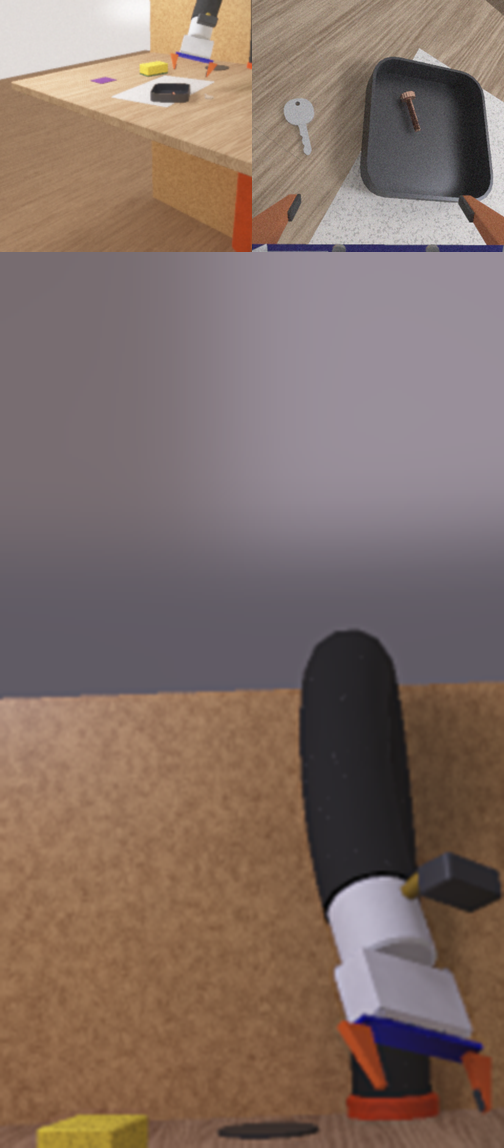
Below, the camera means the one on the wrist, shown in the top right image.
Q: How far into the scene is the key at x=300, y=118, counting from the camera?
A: 197 mm.
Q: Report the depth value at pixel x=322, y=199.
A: 185 mm.
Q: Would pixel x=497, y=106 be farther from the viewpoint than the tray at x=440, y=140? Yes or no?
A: Yes.
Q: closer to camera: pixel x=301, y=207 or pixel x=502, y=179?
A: Pixel x=301, y=207.
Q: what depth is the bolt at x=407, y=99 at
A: 221 mm.
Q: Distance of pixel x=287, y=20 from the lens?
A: 227 mm.
